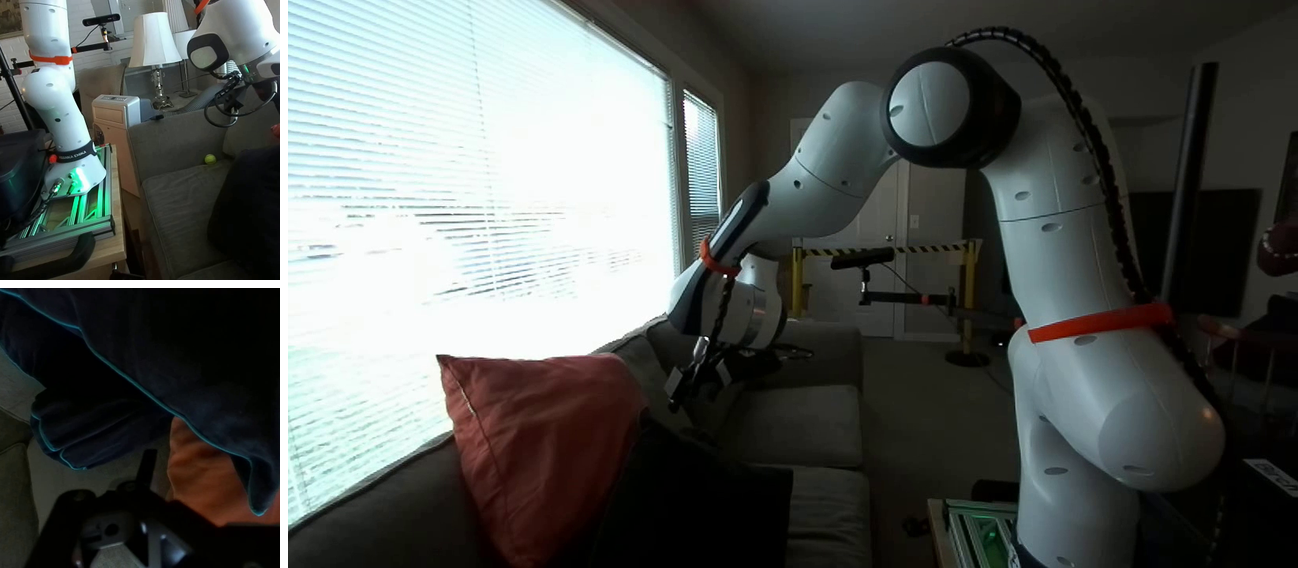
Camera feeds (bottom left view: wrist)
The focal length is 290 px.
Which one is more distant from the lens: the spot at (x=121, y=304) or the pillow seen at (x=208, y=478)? pillow seen at (x=208, y=478)
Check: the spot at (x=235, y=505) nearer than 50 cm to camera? Yes.
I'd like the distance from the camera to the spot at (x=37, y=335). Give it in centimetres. 44.7
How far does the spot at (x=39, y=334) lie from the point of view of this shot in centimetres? 44.6
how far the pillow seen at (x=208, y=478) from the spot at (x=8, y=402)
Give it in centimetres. 58.3
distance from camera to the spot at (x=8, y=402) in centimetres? 73.6
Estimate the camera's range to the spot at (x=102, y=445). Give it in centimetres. 46.7
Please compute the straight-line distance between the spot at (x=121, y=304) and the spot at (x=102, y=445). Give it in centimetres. 27.4
